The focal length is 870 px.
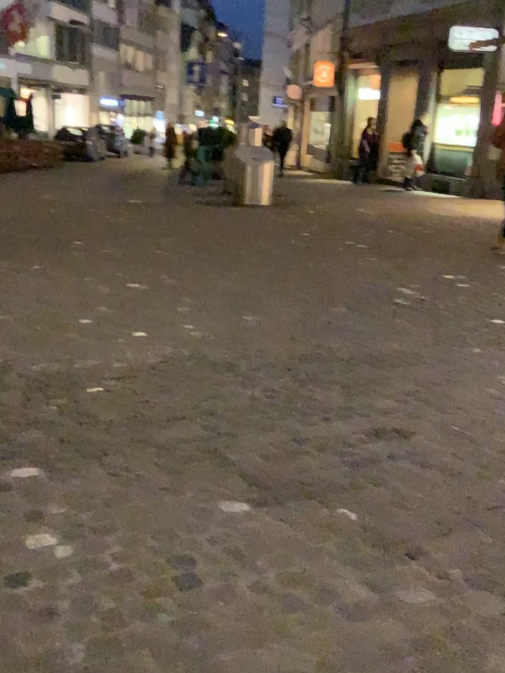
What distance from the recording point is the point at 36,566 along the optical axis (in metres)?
2.49

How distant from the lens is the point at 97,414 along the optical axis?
12.4 ft

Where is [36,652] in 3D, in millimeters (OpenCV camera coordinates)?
(-530, 774, 2082)

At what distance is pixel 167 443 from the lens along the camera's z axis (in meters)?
3.47

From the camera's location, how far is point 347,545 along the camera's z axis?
2.68 meters

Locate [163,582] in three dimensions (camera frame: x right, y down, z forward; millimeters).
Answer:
(-253, 698, 2432)

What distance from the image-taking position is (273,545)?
2665 mm

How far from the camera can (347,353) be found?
4840 mm

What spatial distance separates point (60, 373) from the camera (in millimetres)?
4356

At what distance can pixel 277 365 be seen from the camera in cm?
457

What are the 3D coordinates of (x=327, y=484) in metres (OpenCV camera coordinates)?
(0.27, 0.53, 3.12)

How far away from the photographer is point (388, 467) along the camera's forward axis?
328 cm
